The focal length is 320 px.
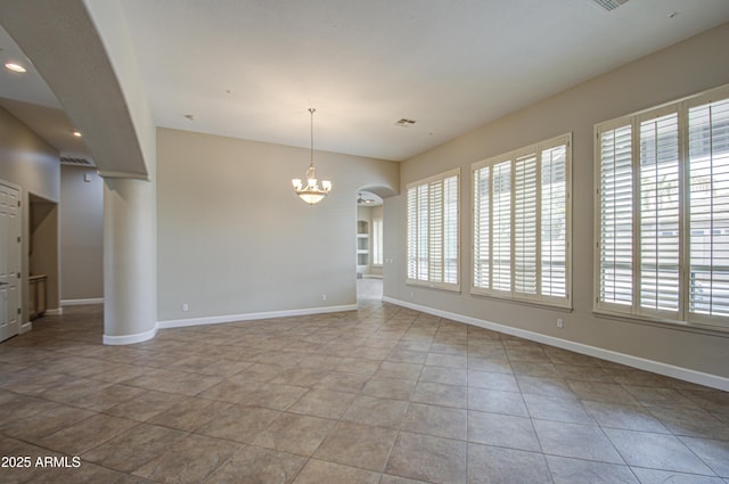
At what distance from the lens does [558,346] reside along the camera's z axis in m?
4.57

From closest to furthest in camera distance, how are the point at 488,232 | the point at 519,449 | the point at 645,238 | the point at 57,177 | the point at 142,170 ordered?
the point at 519,449 < the point at 645,238 < the point at 142,170 < the point at 488,232 < the point at 57,177

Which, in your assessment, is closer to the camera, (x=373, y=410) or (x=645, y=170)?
(x=373, y=410)

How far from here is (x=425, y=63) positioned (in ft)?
12.6

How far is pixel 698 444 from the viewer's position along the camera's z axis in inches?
92.6

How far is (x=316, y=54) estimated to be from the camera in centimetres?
363

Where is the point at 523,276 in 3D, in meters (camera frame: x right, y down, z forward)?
(2.47, 0.53, 5.04)

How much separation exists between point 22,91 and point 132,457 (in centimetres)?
521

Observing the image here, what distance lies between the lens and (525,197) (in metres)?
5.05

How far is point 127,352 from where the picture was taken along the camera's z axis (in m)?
4.50

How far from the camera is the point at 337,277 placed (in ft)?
24.0

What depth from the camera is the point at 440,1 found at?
113 inches

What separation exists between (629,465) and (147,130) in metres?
6.45

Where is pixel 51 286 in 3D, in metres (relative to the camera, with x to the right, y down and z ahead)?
(-6.91, 0.98, 7.17)

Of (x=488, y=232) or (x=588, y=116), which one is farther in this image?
(x=488, y=232)

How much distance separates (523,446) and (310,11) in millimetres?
4019

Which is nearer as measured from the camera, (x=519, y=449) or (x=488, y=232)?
(x=519, y=449)

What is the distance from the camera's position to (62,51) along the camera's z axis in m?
2.46

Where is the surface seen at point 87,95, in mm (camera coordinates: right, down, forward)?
(-2596, -1376, 3035)

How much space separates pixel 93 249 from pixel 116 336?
4979mm

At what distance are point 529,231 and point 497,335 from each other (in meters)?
1.74

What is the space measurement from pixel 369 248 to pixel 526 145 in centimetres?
1064

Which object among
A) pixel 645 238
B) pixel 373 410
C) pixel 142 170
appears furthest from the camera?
pixel 142 170
